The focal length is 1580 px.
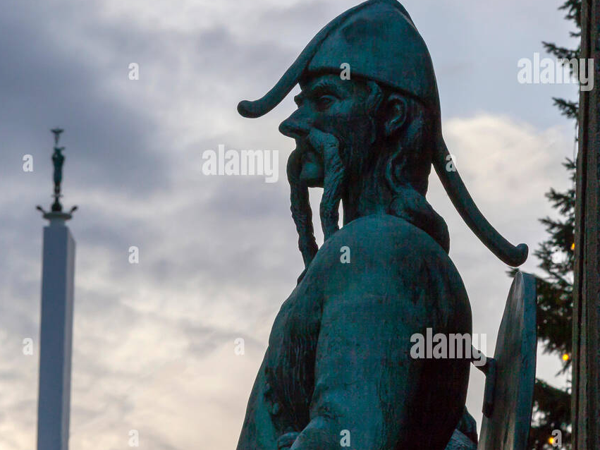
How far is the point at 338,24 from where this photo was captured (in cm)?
636

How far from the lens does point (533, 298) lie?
5.66 m

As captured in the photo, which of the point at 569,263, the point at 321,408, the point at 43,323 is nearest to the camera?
the point at 321,408

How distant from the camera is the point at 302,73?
6288 mm

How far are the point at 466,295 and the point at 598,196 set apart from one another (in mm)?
605

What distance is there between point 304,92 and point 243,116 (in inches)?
10.3

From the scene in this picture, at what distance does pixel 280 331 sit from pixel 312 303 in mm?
211

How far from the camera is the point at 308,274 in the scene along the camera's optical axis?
5.90 meters

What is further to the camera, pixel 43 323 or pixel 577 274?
pixel 43 323

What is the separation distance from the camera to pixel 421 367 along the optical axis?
559 centimetres

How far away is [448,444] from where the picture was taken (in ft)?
19.8

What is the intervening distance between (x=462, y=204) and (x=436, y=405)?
1011 mm

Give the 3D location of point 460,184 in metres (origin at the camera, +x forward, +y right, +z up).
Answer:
(6.37, 0.65, 0.16)

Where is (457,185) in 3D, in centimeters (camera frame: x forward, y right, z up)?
(635, 63, 16)

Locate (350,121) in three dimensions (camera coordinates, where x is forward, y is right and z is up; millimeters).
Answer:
(6134, 194, 401)

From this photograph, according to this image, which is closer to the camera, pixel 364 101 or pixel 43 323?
pixel 364 101

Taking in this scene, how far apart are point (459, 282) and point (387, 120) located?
2.45 ft

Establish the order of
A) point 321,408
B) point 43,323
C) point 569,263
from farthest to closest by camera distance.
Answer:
point 43,323, point 569,263, point 321,408

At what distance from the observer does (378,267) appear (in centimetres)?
569

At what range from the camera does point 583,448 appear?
5.69m

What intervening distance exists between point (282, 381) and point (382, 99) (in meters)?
1.18

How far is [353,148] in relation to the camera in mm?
6129
